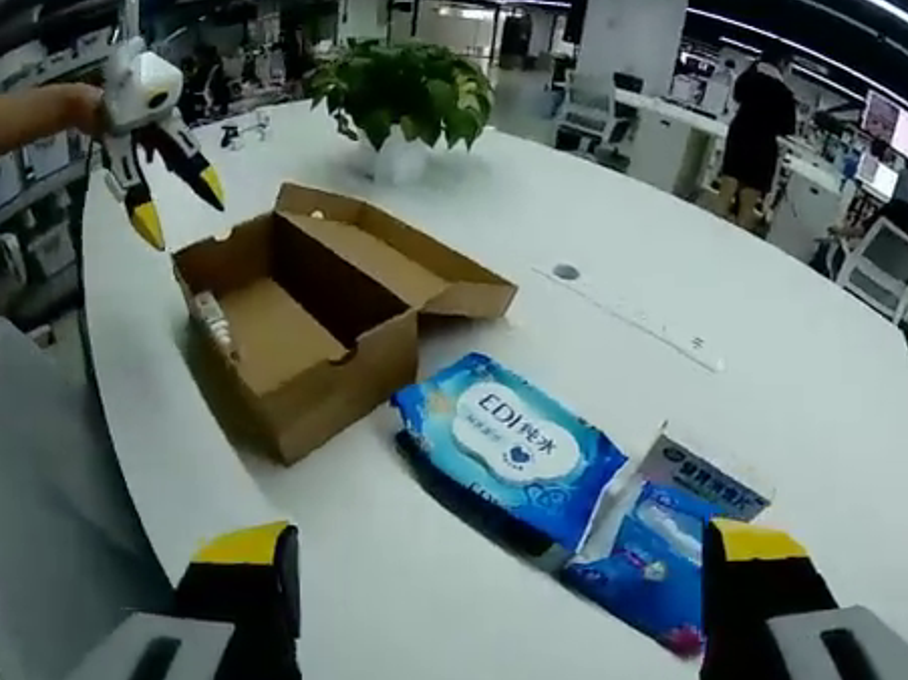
Need to know the nearer one: the box located at (323,282) or the blue wet-wipe pack located at (484,427). Use a full sentence. -> Between the box located at (323,282) and the blue wet-wipe pack located at (484,427), the one that comes first in depth is the blue wet-wipe pack.
The blue wet-wipe pack located at (484,427) — real length in centimetres? Use a full sentence. -> The maximum extent of the blue wet-wipe pack located at (484,427) is roughly 17.4cm.
